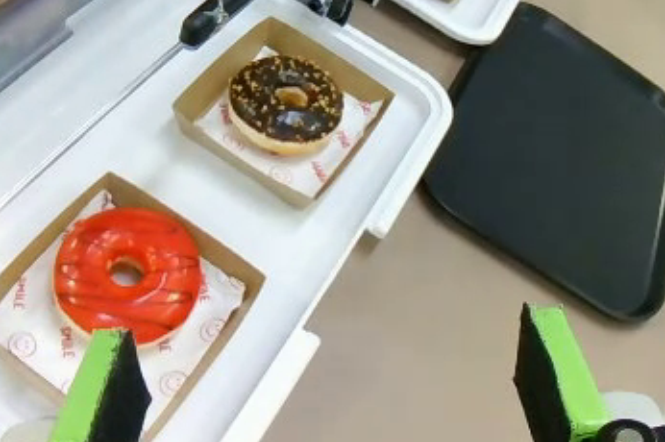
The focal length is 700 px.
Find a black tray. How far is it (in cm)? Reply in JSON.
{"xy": [556, 164], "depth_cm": 63.1}
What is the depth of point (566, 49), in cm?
75.1
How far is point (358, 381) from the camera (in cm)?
44.8
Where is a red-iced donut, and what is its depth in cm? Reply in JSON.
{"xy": [143, 241], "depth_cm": 43.3}
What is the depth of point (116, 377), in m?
0.124
